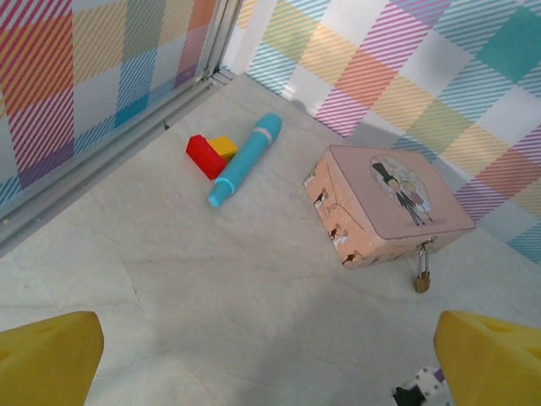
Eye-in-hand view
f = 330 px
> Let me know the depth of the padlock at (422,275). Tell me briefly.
The padlock at (422,275) is at a depth of 52.1 cm.
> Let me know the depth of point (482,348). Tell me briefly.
Point (482,348) is at a depth of 7.5 cm.
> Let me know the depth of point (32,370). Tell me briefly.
Point (32,370) is at a depth of 6.7 cm.
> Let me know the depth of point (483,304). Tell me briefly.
Point (483,304) is at a depth of 57.3 cm.
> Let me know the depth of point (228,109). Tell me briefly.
Point (228,109) is at a depth of 61.6 cm.
